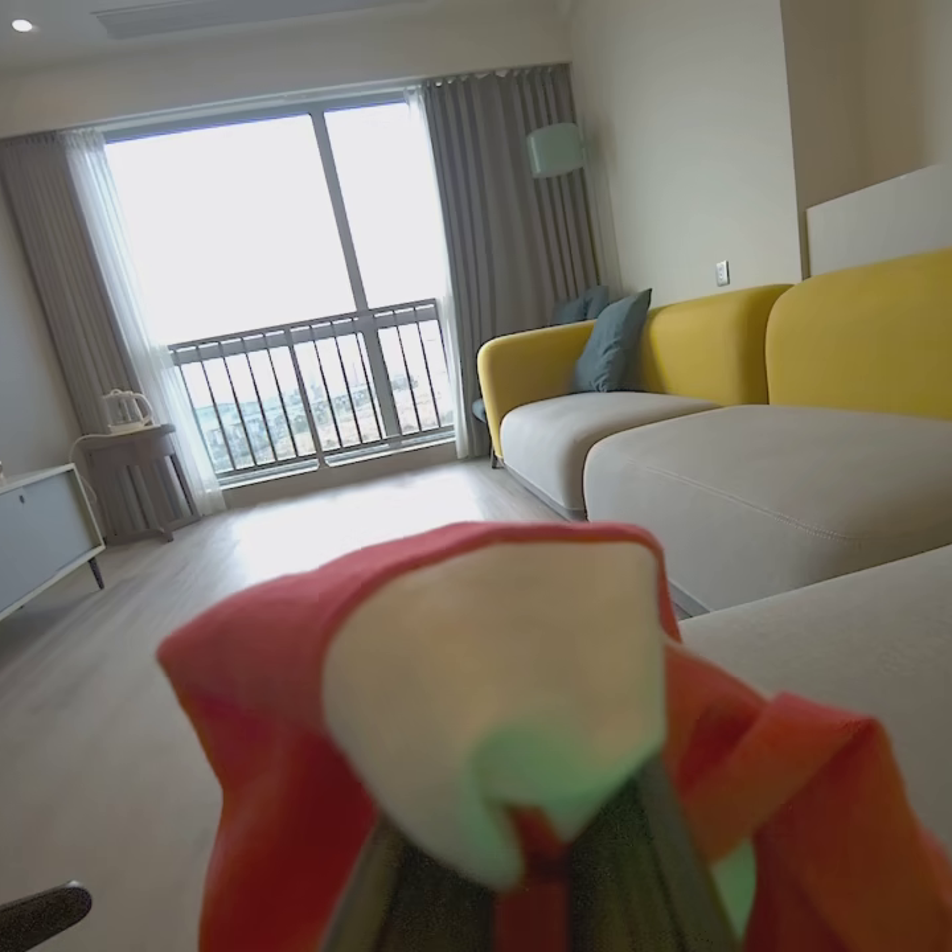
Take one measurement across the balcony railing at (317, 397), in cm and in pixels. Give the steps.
Real span ≈ 78.2 cm
Endpoints: (303, 321), (329, 460)
Apparent span = √((329 − 303)² + (460 − 321)²) = 141 px
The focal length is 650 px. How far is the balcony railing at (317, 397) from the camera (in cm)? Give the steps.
Distance from the camera = focal length × real span ÷ apparent span = 650 × 78.2 ÷ 141 = 360.5 cm
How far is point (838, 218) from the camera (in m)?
1.810
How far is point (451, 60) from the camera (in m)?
3.335
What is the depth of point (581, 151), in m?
3.331
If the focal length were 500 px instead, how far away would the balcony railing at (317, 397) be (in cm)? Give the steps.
Distance from the camera = focal length × real span ÷ apparent span = 500 × 78.2 ÷ 141 = 277.3 cm
